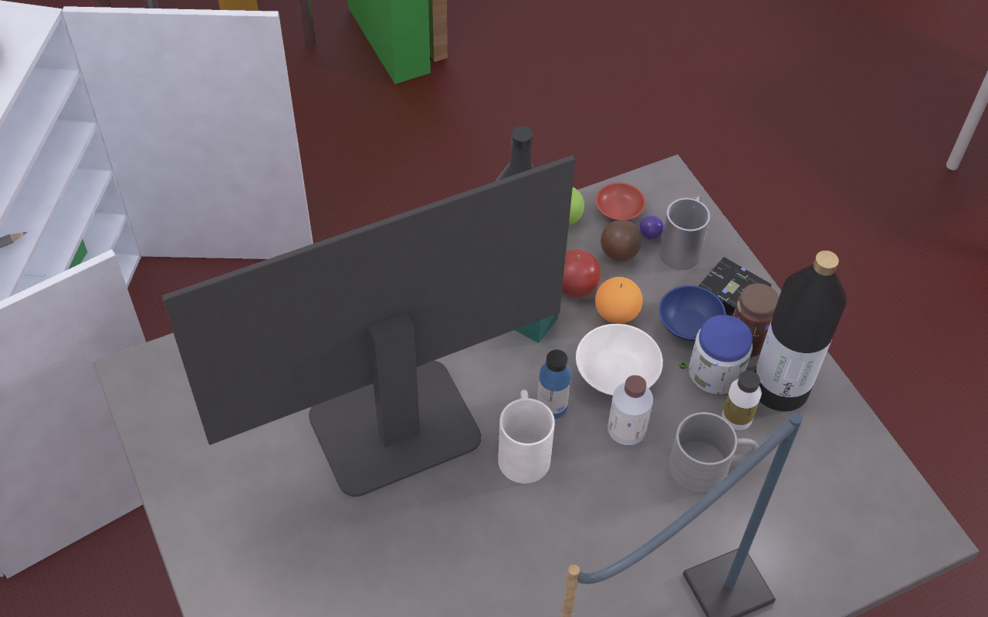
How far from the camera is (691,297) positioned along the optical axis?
79.69 inches

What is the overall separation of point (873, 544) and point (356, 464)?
0.74 m

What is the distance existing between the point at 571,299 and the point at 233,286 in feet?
2.30

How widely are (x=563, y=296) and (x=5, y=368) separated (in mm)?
880

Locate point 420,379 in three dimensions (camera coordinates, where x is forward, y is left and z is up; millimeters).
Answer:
(1931, 111, -106)

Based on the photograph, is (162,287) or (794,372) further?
(162,287)

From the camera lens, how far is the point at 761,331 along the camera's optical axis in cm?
191.7

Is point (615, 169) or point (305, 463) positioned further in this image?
point (615, 169)

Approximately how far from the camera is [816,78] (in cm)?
324.1

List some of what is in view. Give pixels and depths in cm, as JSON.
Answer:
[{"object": "ball", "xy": [620, 240], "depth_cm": 203.5}, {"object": "jar", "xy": [720, 353], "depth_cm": 185.9}]

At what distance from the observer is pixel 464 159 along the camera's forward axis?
3.06m

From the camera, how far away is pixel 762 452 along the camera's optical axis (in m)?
1.42

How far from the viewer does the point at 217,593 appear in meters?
1.73

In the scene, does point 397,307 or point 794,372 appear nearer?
point 397,307

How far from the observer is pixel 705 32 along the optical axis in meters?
3.34

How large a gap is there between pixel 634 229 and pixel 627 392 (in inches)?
13.62

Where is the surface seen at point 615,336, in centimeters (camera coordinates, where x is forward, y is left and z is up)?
(197.5, -18.7, -4.3)

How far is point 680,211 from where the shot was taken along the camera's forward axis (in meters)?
2.06
